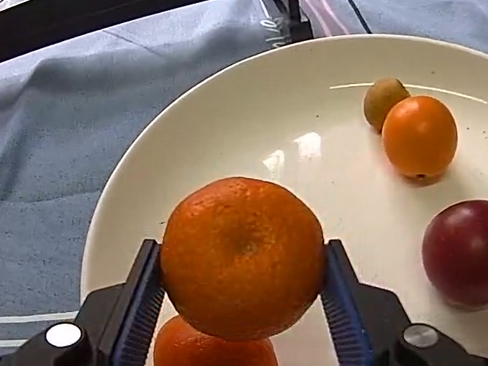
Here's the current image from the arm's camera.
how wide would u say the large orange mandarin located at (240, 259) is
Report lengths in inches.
1.6 inches.

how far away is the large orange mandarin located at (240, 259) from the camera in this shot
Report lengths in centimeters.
10.1 centimeters.

